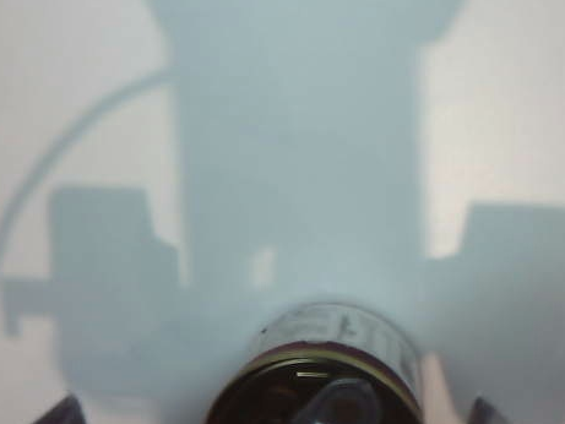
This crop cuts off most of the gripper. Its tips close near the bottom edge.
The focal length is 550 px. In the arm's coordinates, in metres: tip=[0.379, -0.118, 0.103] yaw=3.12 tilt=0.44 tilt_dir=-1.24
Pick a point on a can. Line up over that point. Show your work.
Can: pixel (351, 395)
Where the gripper would land: (304, 359)
Offset right in the image ~ 0.011 m
Offset up in the image ~ -0.007 m
Image right, in the arm's axes = (cos(yaw), sin(yaw)) = (cos(3.12), sin(3.12)) = (-1.000, 0.022)
Image up, in the arm's axes = (-sin(yaw), cos(yaw)) = (-0.022, -1.000)
Move = offset right * image right + offset up * image up = 0.011 * (-1.000, 0.022) + (-0.007) * (-0.022, -1.000) = (-0.011, 0.007) m
Goal = tip + move = (0.379, -0.118) + (-0.011, 0.007) = (0.368, -0.111) m
Distance to move = sqrt((-0.011)**2 + 0.007**2) = 0.013 m
Already lined up (within 0.02 m)? 0.013 < 0.02, so yes
